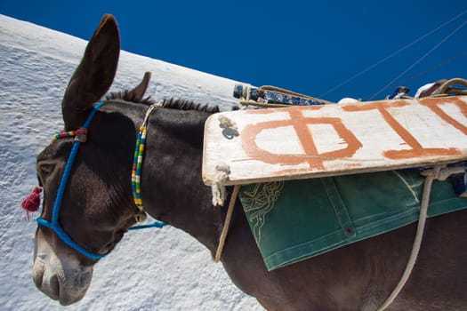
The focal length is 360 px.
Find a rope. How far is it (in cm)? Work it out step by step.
Position in the image: (227, 224)
Edges: (216, 262), (237, 185)
Apparent size = √((237 - 216)² + (262 - 185)²) = 80 px
Physical size ≈ 20.8 cm
Distance = focal length · physical size / apparent size = 360 · 20.8 / 80 = 93.6 cm
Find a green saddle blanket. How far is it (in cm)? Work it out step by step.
Position in the image: (335, 211)
Edges: (250, 225), (465, 200)
Apparent size = √((465 - 250)² + (225 - 200)²) = 216 px
Physical size ≈ 52.0 cm
Distance = focal length · physical size / apparent size = 360 · 52.0 / 216 = 86.7 cm
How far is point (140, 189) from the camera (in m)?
1.043
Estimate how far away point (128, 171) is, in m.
1.057
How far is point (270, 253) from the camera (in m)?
0.842
